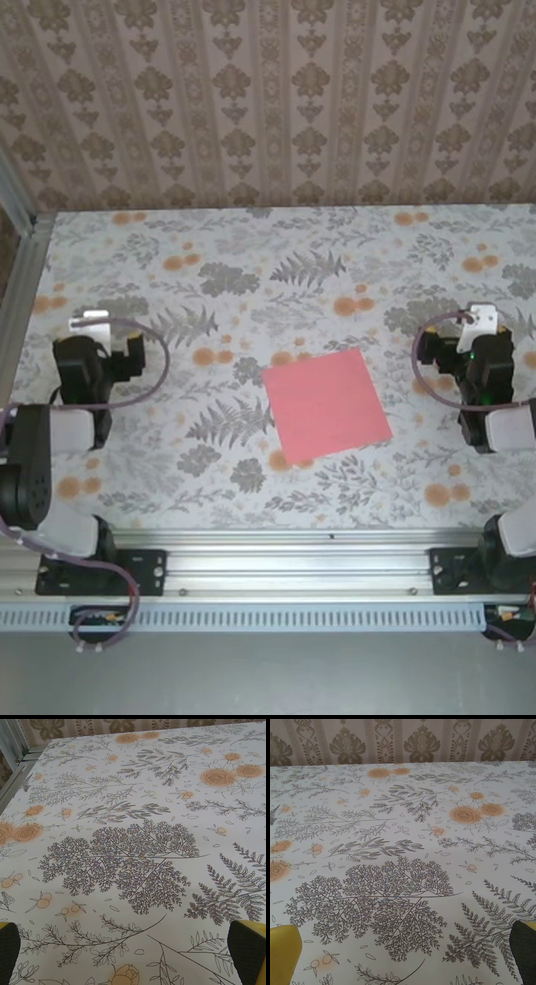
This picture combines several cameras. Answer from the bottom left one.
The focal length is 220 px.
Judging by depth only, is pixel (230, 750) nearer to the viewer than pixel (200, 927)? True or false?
false
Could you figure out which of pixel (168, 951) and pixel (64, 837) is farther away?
pixel (64, 837)
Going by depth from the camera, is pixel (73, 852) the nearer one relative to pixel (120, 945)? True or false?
false
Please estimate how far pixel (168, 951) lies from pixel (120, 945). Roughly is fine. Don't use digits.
four centimetres
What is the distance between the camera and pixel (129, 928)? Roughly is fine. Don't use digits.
seventeen centimetres
